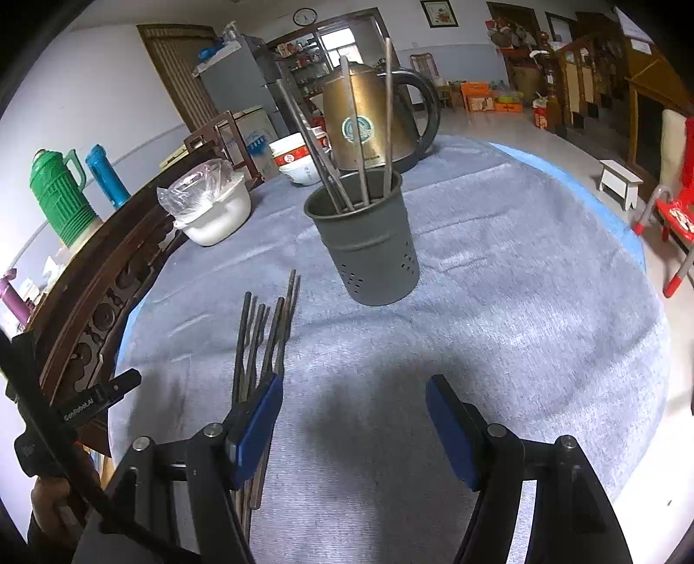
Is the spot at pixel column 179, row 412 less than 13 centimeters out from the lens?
no
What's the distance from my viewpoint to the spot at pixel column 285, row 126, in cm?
Its depth is about 226.4 centimeters.
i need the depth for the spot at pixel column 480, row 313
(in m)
0.203 meters, roughly.
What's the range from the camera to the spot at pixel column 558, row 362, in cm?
15.2 centimeters from the camera.
